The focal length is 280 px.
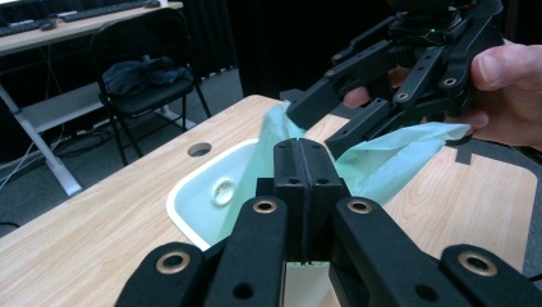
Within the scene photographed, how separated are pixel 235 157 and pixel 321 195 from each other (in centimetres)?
20.7

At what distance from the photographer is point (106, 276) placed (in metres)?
0.355

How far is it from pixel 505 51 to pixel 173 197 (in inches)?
9.65

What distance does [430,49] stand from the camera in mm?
173

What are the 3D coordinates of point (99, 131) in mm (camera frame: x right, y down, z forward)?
(-1222, -161, 1960)

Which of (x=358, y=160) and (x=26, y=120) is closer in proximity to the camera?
(x=358, y=160)

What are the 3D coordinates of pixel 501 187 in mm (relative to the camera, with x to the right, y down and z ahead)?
(336, 49, 401)

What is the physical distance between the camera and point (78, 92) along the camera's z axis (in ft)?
5.347

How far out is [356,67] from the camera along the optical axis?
0.196m

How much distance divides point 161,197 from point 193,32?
218.9 centimetres

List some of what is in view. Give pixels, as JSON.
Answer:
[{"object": "green film", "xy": [395, 156]}]

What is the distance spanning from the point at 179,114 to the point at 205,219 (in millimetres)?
1821

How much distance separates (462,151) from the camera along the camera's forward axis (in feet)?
1.553

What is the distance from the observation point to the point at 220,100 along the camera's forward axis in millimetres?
2149

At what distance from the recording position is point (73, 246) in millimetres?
402

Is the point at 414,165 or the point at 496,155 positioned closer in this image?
the point at 414,165

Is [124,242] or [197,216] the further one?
[124,242]

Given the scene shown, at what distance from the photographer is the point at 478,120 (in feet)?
0.640
